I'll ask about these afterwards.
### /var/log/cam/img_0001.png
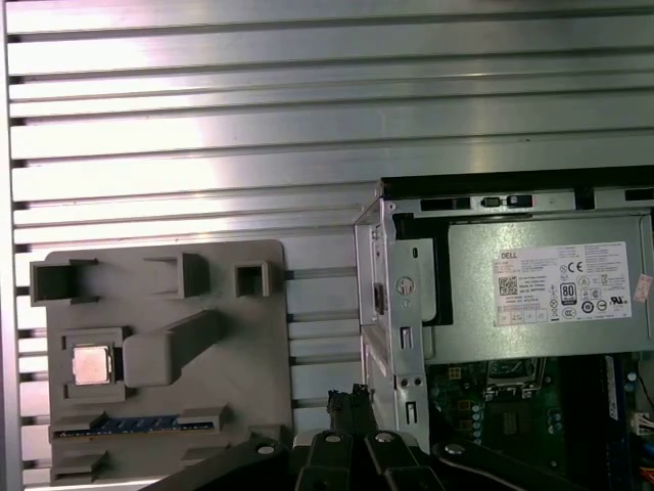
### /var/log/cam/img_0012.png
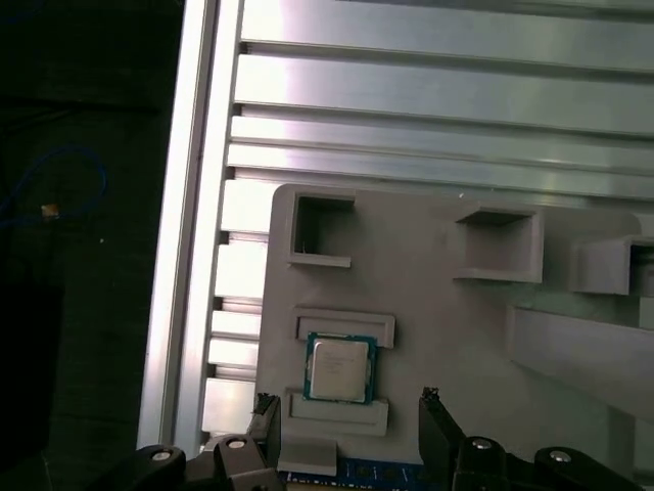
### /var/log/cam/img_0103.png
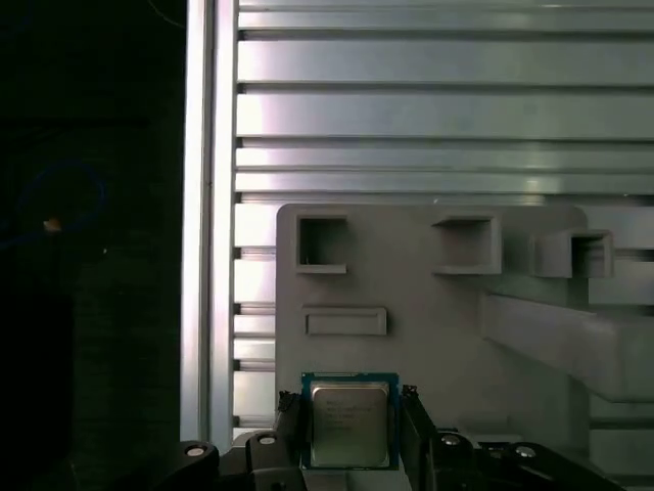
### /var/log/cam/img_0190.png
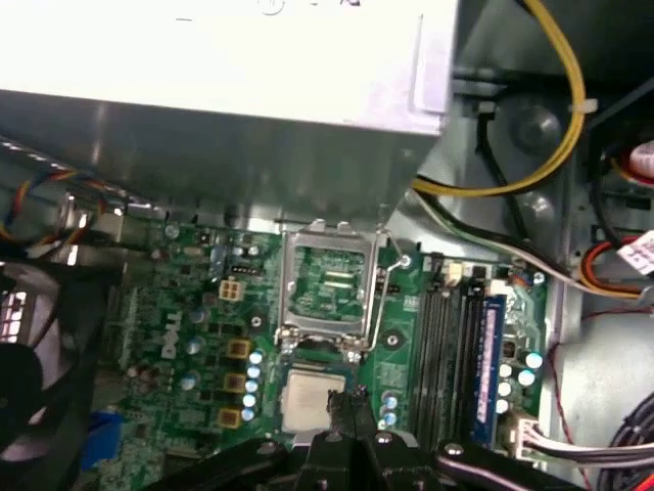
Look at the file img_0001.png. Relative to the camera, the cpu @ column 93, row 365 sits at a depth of 35.2cm.
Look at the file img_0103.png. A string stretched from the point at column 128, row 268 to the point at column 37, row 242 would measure 27.2cm.
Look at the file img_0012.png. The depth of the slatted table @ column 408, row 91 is 24.7cm.
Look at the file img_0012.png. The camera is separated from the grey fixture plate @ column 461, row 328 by 23.2cm.
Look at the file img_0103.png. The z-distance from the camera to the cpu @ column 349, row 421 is 14.9cm.
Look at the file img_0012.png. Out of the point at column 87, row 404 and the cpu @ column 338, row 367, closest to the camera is the cpu @ column 338, row 367.
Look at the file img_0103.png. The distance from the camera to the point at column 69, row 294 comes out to 112.9cm.
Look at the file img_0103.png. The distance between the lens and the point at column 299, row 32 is 29.5cm.
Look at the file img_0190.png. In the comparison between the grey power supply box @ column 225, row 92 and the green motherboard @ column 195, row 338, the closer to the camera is the grey power supply box.
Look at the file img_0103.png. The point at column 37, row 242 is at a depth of 113.4cm.
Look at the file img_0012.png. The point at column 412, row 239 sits 23.5cm from the camera.
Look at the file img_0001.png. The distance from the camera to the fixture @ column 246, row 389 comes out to 36.8cm.
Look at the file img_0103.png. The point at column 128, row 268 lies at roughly 113.2cm from the camera.
